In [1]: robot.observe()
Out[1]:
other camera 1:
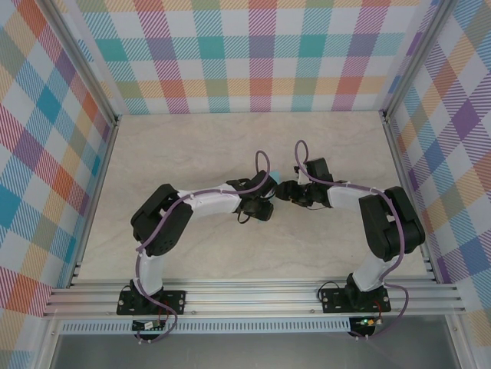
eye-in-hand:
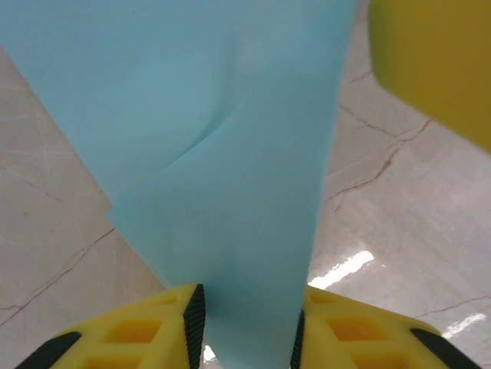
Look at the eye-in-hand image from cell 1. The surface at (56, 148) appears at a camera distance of 89 millimeters.
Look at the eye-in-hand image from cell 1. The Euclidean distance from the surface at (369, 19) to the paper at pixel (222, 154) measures 67 millimeters.
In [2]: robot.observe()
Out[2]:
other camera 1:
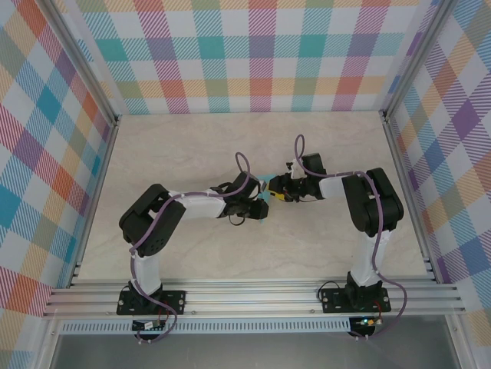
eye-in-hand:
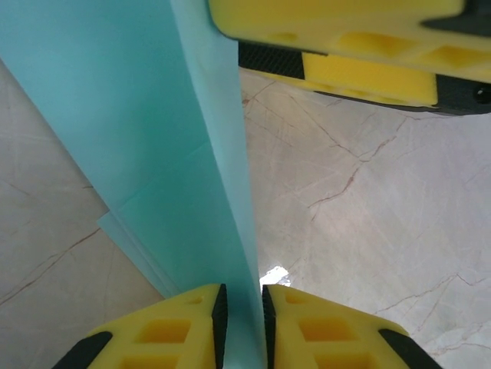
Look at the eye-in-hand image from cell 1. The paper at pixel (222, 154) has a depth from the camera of 95 millimeters.
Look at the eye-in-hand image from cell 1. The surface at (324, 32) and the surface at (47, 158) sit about 95 millimeters from each other.
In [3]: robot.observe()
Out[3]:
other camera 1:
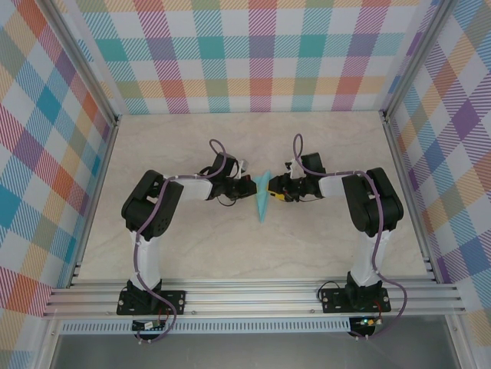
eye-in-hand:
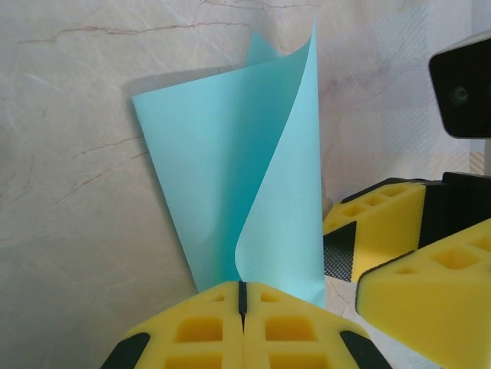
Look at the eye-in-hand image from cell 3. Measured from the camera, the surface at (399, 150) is 234 millimeters away.
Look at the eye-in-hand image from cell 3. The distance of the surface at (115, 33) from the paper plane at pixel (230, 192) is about 56 millimeters.
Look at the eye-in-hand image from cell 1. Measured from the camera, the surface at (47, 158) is 89 millimeters away.
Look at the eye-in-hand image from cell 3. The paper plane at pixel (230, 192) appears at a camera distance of 100 millimeters.
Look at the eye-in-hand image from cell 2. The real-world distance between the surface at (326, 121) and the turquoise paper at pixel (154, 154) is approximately 66 millimeters.
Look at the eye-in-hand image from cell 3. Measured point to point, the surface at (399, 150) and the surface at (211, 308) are 215 millimeters apart.
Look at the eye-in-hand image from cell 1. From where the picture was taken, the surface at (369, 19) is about 100 millimeters away.
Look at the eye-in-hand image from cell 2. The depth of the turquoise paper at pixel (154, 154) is 85 millimeters.
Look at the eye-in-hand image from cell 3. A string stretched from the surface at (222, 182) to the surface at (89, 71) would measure 49 millimeters.
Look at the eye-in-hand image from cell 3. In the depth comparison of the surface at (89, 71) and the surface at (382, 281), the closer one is the surface at (89, 71).
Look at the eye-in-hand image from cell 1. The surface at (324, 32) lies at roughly 97 millimeters from the camera.
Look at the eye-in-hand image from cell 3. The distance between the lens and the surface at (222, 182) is 99 millimeters.
